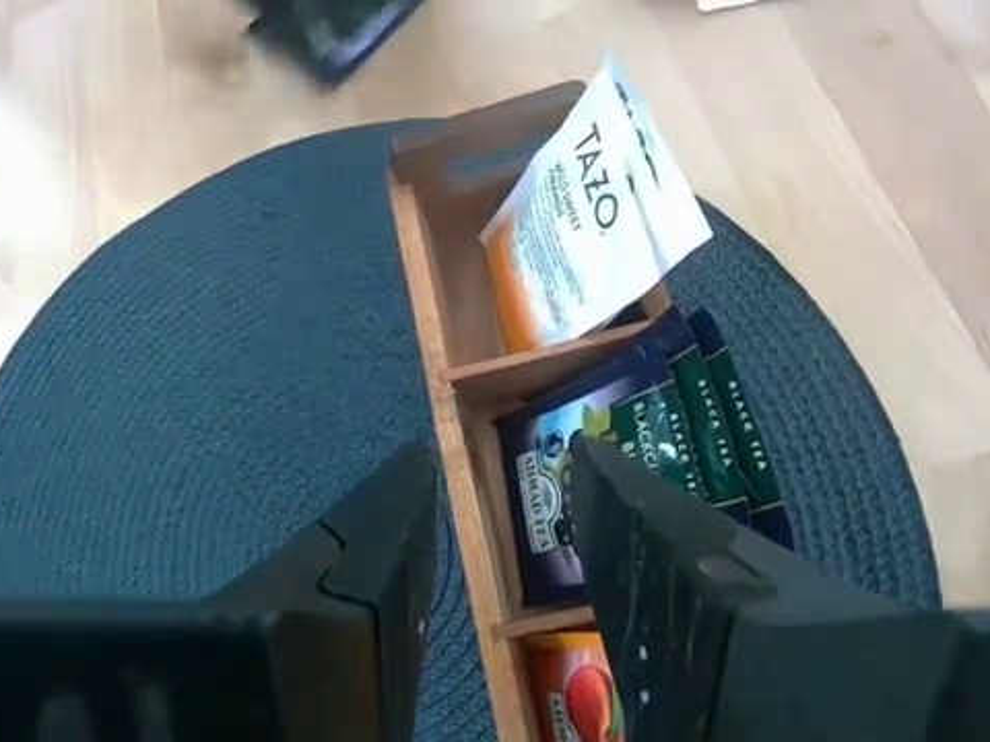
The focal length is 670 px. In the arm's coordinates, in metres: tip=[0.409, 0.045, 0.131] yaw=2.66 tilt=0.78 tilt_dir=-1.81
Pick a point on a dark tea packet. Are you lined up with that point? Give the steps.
Dark tea packet: at (720, 378)
Going straight down, the gripper lands at: (556, 555)
Offset right in the image ≈ 0.047 m
Offset up in the image ≈ 0.039 m
Image right, in the arm's axes = (cos(yaw), sin(yaw)) = (cos(2.66), sin(2.66)) = (-0.886, 0.463)
Image up, in the arm's axes = (-sin(yaw), cos(yaw)) = (-0.463, -0.886)
Move = offset right × image right + offset up × image up = 0.047 × (-0.886, 0.463) + 0.039 × (-0.463, -0.886) = (-0.060, -0.013) m
Target = tip + move = (0.409, 0.045) + (-0.060, -0.013) = (0.349, 0.032) m
Length of the move = √((-0.060)² + (-0.013)²) = 0.061 m
Lined up (within 0.02 m)? 0.061 ≥ 0.02, so no
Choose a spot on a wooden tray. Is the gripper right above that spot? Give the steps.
Wooden tray: at (481, 380)
Going straight down, the gripper lands at: (556, 555)
Offset right in the image ≈ -0.018 m
Offset up in the image ≈ 0.052 m
Image right, in the arm's axes = (cos(yaw), sin(yaw)) = (cos(2.66), sin(2.66)) = (-0.886, 0.463)
Image up, in the arm's axes = (-sin(yaw), cos(yaw)) = (-0.463, -0.886)
Move = offset right × image right + offset up × image up = -0.018 × (-0.886, 0.463) + 0.052 × (-0.463, -0.886) = (-0.008, -0.054) m
Target = tip + move = (0.409, 0.045) + (-0.008, -0.054) = (0.401, -0.009) m
Length of the move = √((-0.008)² + (-0.054)²) = 0.055 m
Lined up (within 0.02 m)? 0.055 ≥ 0.02, so no
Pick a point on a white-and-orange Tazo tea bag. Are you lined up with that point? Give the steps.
White-and-orange Tazo tea bag: at (597, 225)
Going straight down, the gripper lands at: (556, 555)
Offset right in the image ≈ 0.020 m
Offset up in the image ≈ 0.089 m
Image right, in the arm's axes = (cos(yaw), sin(yaw)) = (cos(2.66), sin(2.66)) = (-0.886, 0.463)
Image up, in the arm's axes = (-sin(yaw), cos(yaw)) = (-0.463, -0.886)
Move = offset right × image right + offset up × image up = 0.020 × (-0.886, 0.463) + 0.089 × (-0.463, -0.886) = (-0.059, -0.070) m
Target = tip + move = (0.409, 0.045) + (-0.059, -0.070) = (0.350, -0.025) m
Length of the move = √((-0.059)² + (-0.070)²) = 0.092 m
Lined up (within 0.02 m)? 0.092 ≥ 0.02, so no
